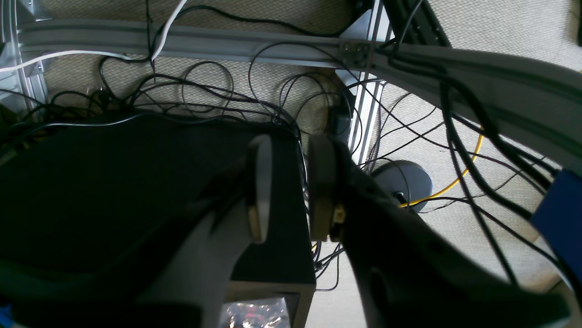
Question: how far away is the spot at (218, 66) from the camera in this shot
Report lengths in inches.
Answer: about 24.7in

Question: What's the depth to the spot at (218, 132)? Report lengths in inches.
Answer: about 23.2in

Question: How much distance separates the camera from the spot at (117, 245)? Report lengths in inches.
Answer: about 11.0in

Question: How far back from the lens is the spot at (561, 148)? Report lengths in inches.
Answer: about 6.4in

